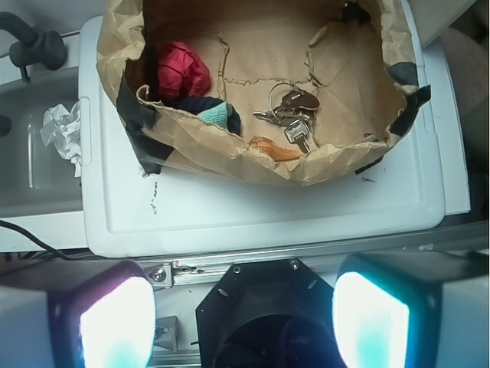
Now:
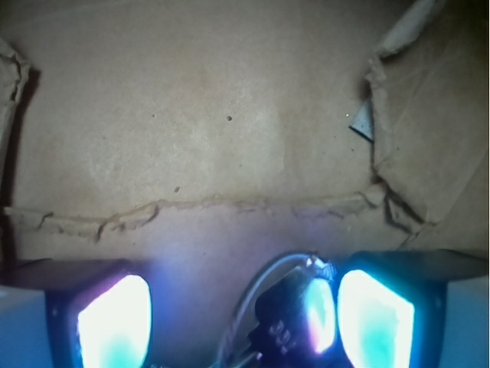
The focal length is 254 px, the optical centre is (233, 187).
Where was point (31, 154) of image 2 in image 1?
[227, 66]
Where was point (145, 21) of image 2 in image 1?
[255, 36]
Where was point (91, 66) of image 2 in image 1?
[242, 47]
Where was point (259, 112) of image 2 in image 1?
[282, 59]
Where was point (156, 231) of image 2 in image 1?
[257, 84]
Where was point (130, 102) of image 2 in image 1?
[251, 55]
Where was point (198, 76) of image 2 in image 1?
[267, 50]
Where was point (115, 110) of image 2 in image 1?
[248, 57]
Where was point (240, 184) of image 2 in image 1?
[277, 75]
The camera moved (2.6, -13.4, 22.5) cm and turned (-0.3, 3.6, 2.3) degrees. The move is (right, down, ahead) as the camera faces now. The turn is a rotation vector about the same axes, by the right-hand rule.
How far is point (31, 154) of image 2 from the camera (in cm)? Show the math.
Match in image 1: (227, 66)
Lens distortion: too large to triangulate
Depth ~ 6.6 cm
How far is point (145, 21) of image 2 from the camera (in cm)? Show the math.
Match in image 1: (255, 36)
Lens distortion: too large to triangulate
Depth ~ 7.0 cm
